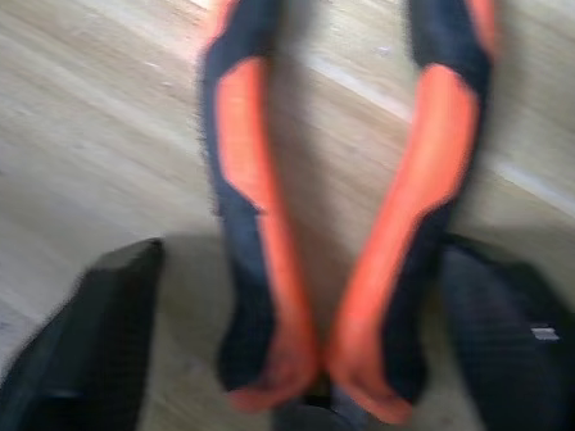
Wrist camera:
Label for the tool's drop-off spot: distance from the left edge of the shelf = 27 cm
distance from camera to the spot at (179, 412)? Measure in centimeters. 10.3 cm
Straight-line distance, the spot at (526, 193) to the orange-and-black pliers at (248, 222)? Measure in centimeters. 6.1 cm
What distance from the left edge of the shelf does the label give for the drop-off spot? The label gives 27 cm from the left edge of the shelf.
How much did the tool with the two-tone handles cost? The photo can't tell me that.
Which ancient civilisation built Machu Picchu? The Inca
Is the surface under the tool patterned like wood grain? Yes, it is.
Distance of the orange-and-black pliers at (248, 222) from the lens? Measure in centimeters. 9.3 cm
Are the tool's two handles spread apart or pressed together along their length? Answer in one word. Apart
